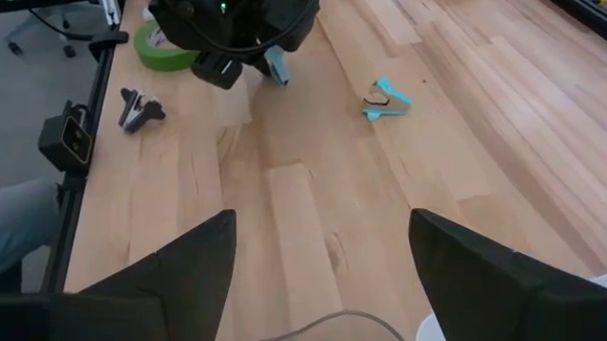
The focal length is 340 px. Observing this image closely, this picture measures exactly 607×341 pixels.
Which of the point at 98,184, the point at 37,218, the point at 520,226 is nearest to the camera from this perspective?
the point at 520,226

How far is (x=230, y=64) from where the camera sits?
367 mm

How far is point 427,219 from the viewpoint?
3.84 inches

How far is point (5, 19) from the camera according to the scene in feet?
7.836

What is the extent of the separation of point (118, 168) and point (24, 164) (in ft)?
5.239

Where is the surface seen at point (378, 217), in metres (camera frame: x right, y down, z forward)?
(0.073, 0.046, 0.338)

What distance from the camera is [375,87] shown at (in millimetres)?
420

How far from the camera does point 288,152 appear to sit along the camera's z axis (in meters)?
0.391

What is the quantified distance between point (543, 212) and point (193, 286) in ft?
1.213

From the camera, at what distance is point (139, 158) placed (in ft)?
1.291

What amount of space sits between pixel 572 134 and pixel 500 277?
0.427m

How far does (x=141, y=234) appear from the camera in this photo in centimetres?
33.4

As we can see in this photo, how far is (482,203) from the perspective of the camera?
34.3 centimetres

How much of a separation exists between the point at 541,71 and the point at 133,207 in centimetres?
54.3

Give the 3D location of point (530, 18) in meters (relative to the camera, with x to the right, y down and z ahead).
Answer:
(0.361, -0.243, 0.543)

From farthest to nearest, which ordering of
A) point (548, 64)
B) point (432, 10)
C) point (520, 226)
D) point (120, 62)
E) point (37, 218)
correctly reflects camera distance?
point (37, 218)
point (432, 10)
point (120, 62)
point (548, 64)
point (520, 226)

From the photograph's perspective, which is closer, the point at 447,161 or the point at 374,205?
the point at 374,205

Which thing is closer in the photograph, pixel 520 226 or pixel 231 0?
pixel 231 0

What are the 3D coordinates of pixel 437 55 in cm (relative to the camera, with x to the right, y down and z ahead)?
(19.4, -16.5, 49.1)

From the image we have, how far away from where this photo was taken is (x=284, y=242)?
1.065ft

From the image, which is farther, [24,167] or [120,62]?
[24,167]

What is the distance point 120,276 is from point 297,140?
345 millimetres

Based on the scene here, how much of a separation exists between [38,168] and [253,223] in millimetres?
1673
